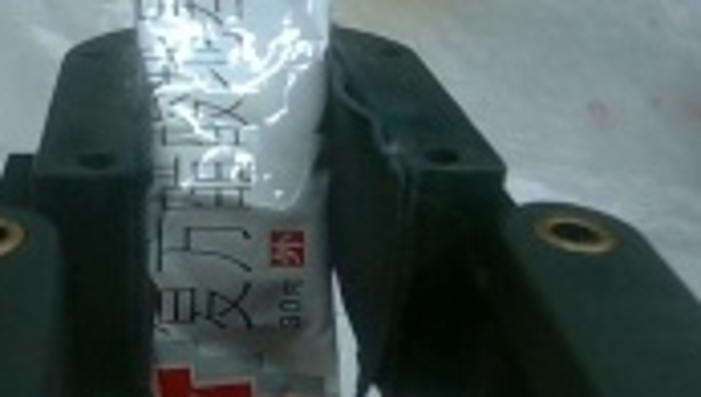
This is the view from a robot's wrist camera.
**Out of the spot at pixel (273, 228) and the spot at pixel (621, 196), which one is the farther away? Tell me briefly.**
the spot at pixel (621, 196)

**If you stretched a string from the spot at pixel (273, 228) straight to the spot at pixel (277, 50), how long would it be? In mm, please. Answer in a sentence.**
The distance is about 20 mm.

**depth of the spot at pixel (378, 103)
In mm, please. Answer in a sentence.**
The depth is 91 mm.

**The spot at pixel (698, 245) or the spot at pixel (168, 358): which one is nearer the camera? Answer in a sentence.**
The spot at pixel (168, 358) is closest.

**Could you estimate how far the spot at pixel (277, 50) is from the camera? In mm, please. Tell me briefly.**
Maybe 94 mm.

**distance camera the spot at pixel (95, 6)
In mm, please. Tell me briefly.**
Roughly 327 mm from the viewpoint.

